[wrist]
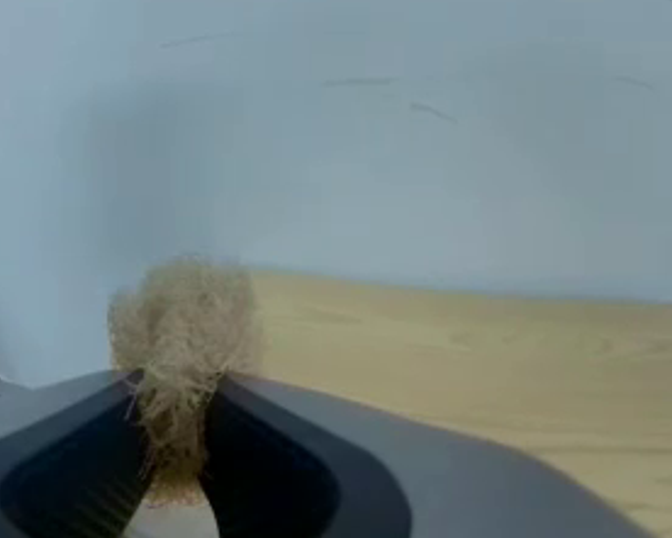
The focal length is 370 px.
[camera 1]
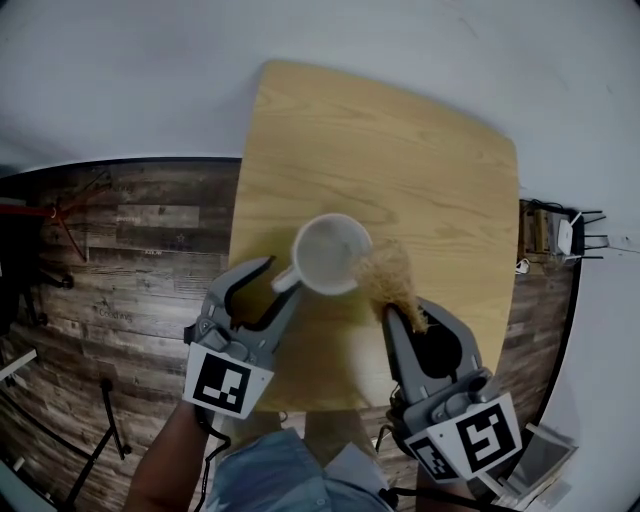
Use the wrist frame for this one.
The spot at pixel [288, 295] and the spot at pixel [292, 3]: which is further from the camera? the spot at pixel [288, 295]
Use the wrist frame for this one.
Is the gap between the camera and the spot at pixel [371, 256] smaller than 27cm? no
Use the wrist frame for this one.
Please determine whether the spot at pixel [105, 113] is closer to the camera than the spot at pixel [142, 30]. no
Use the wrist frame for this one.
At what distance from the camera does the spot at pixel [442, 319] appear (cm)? 44.2cm
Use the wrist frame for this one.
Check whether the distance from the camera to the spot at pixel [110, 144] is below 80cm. yes
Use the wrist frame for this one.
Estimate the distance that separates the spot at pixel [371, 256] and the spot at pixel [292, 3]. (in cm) 31.4cm
